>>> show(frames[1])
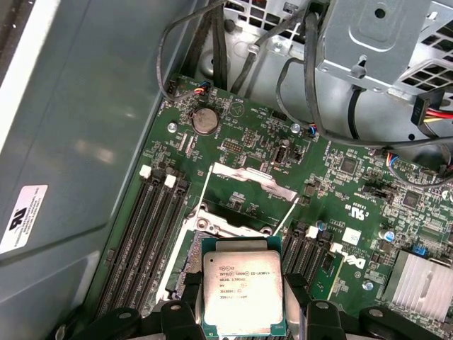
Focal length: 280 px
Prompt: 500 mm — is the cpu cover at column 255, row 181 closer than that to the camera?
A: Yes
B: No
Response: A

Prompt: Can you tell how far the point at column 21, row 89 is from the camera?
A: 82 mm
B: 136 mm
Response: A

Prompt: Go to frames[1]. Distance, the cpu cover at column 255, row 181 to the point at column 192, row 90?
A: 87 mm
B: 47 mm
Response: A

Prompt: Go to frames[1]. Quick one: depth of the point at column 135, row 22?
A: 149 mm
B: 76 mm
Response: A

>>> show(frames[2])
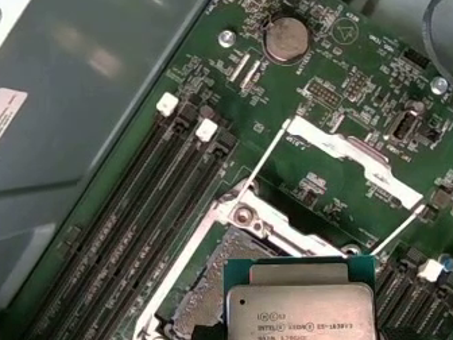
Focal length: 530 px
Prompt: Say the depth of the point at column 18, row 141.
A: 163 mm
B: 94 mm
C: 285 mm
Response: A

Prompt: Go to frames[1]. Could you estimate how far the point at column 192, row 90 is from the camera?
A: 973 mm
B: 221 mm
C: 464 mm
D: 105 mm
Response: B

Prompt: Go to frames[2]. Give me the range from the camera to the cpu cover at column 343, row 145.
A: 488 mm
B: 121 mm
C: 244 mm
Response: C

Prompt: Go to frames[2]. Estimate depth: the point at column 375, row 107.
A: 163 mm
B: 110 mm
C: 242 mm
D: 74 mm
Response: C

